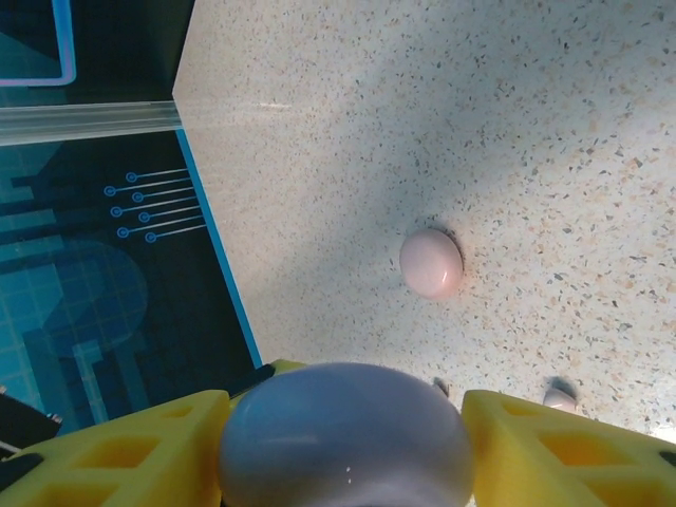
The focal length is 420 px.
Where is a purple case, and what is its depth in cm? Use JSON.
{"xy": [342, 432], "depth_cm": 7.0}
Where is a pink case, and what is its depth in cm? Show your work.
Pixel: (430, 263)
Endpoints: (431, 227), (431, 298)
Apparent size = 298 − 227 = 71 px
Physical size ≈ 4.8 cm
Distance from the camera = focal length × physical size ÷ apparent size = 420 × 4.8 ÷ 71 = 28.4 cm
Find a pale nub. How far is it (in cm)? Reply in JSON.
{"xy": [561, 397], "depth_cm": 23.1}
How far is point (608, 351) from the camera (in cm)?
21.0
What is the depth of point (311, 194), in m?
0.412
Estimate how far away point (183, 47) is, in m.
0.618
